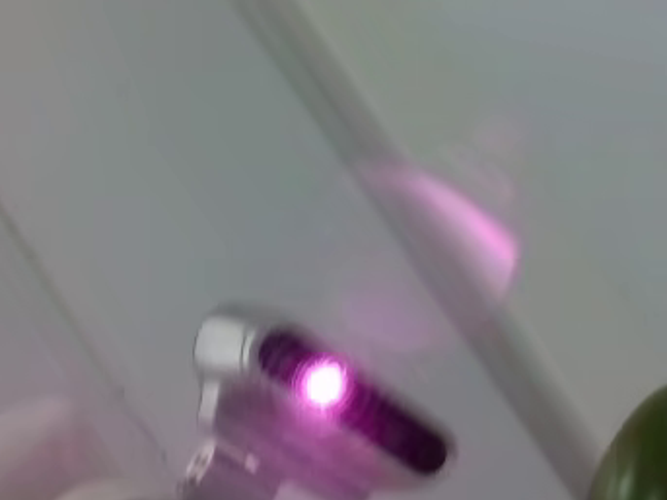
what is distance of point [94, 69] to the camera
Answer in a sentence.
The distance between the camera and point [94, 69] comes out to 1.33 metres.
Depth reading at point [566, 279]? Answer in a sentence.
Point [566, 279] lies at roughly 0.97 metres from the camera.
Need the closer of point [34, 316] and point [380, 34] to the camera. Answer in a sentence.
Between point [34, 316] and point [380, 34], the one closer to the camera is point [380, 34].
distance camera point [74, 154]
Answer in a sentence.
The distance from the camera to point [74, 154] is 1.33 metres.
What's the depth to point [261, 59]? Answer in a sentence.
The z-distance from the camera to point [261, 59] is 1.31 metres.
